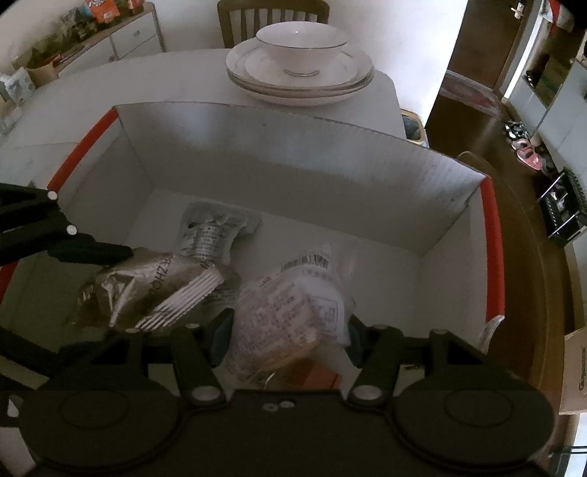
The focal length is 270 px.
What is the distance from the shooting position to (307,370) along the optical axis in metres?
0.162

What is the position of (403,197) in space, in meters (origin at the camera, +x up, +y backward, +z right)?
(0.036, -0.173, 0.077)

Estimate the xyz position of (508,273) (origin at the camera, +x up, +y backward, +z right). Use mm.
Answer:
(-25, -217, 228)

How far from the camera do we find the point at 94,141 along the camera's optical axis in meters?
0.158

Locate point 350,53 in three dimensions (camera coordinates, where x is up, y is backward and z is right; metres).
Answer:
(0.285, -0.314, 0.089)

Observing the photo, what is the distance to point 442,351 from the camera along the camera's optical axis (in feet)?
0.236

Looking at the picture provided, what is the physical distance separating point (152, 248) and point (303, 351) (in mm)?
178

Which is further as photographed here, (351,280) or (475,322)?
(351,280)

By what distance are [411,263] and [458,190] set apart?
88 mm

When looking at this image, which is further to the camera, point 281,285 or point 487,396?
point 281,285

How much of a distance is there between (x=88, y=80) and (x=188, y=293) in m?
0.679

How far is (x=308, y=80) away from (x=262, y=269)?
0.815ft

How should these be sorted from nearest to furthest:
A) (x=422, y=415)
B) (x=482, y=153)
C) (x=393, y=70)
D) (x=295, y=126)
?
(x=422, y=415) → (x=295, y=126) → (x=393, y=70) → (x=482, y=153)

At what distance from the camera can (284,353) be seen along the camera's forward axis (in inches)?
4.55

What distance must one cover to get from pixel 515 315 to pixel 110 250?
0.338m

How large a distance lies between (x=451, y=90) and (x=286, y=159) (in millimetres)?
2469

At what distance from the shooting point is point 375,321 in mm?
199

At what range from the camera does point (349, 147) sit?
0.506ft

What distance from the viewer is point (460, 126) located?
1.532 m

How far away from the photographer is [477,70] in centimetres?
175.0

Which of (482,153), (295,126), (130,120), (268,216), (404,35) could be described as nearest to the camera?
(295,126)

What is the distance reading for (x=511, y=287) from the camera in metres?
0.208

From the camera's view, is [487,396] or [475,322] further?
[475,322]
